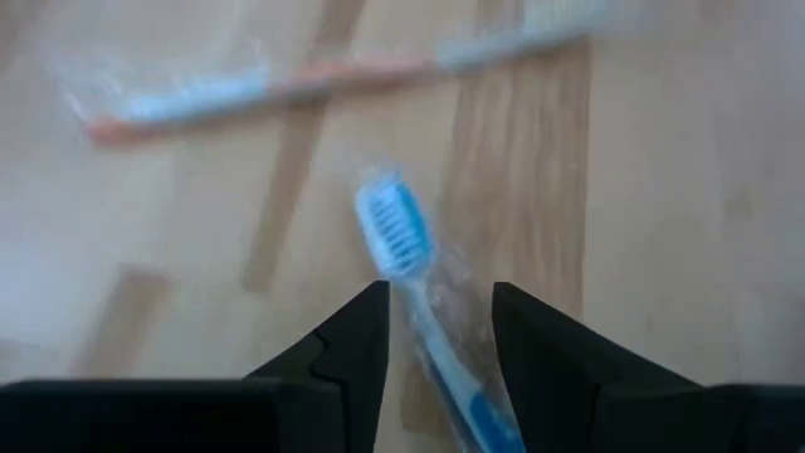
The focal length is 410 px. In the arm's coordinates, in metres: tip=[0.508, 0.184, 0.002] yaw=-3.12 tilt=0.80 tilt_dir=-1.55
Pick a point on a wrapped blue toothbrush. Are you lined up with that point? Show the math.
Wrapped blue toothbrush: at (401, 239)
Where the gripper would land, going straight down: (438, 305)
Gap right in the image ≈ -0.010 m
Gap up in the image ≈ 0.017 m
Image right, in the arm's axes = (cos(yaw), sin(yaw)) = (cos(-3.12), sin(-3.12)) = (-1.000, -0.022)
Image up, in the arm's axes = (-sin(yaw), cos(yaw)) = (0.022, -1.000)
Move = gap right × image right + gap up × image up = -0.010 × (-1.000, -0.022) + 0.017 × (0.022, -1.000) = (0.010, -0.017) m
Goal = tip + move = (0.508, 0.184) + (0.010, -0.017) = (0.518, 0.167) m
Distance to move = √(0.010² + (-0.017)²) = 0.01972 m
Lined up (within 0.02 m)? 0.01972 < 0.02, so yes
